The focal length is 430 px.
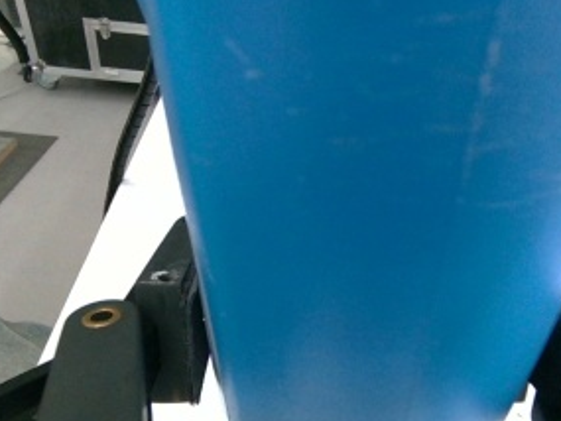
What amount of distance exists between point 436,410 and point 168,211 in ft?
0.987

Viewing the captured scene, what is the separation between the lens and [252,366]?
65 millimetres

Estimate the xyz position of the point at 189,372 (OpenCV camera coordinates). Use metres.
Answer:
(-0.017, 0.030, 0.078)

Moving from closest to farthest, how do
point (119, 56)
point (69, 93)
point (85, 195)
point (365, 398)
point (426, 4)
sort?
point (426, 4) < point (365, 398) < point (85, 195) < point (119, 56) < point (69, 93)

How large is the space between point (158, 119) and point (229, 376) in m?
0.434

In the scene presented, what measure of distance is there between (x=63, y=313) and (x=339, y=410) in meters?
0.242

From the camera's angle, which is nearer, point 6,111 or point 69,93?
point 6,111

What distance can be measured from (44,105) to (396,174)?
2110 millimetres

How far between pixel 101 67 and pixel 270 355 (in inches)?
77.92

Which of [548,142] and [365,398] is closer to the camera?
[548,142]

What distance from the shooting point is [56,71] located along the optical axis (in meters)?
1.840

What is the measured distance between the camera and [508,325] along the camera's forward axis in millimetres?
57

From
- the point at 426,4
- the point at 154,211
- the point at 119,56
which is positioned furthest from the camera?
the point at 119,56

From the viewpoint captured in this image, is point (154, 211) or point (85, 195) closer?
point (154, 211)

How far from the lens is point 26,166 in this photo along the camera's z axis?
1479 mm

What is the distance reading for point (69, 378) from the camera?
0.058 m

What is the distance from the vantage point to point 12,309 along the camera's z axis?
3.369ft

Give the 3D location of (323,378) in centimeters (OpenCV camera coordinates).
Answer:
(0.6, 2.5, 6.2)

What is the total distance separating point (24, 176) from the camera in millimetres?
1432

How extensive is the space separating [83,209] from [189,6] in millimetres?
1431

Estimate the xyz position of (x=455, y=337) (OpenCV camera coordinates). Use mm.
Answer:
(23, 17, 56)

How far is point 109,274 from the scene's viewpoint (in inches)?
11.23

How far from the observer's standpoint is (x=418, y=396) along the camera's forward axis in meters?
0.063
